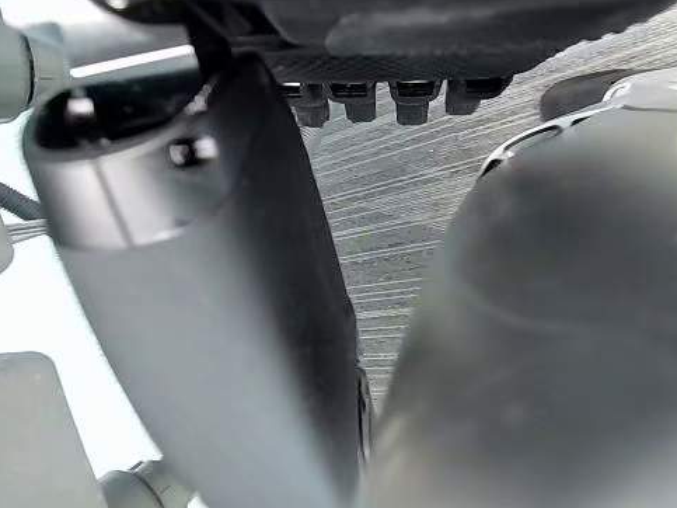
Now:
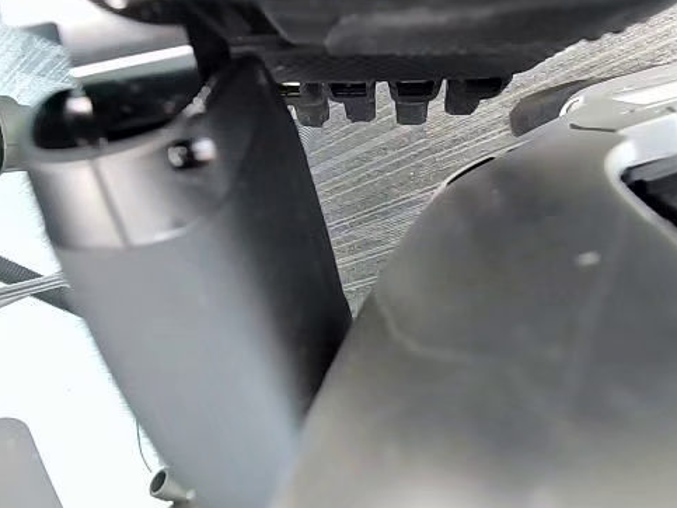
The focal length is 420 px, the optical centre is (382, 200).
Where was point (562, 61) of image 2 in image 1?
[601, 50]
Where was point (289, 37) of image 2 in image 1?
on the gripper
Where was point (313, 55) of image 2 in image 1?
on the gripper
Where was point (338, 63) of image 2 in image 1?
on the gripper
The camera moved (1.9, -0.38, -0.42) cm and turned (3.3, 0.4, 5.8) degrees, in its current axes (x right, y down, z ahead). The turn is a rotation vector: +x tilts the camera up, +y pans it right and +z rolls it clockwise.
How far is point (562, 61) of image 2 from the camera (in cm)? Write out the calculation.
Match in image 1: (601, 50)
Lens distortion: small
With the camera's turn undone = (601, 50) rotated by (-3.3, -0.4, -5.8) degrees = (578, 57)
Parallax in x = 578 - 562 = 16 px
Pixels from centre = 578 - 382 = 196 px
Depth = (focal length · move right - pixels from centre · move ahead) / parallax = (420 · 1.9 - 196 · (-0.42)) / 16 = (798 - (-82.32)) / 16 = 880.32 / 16 = 55.0 cm
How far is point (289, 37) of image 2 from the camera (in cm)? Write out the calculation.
Match in image 1: it moves with the camera, so can't triangulate
Estimated depth ≈ 6.1 cm
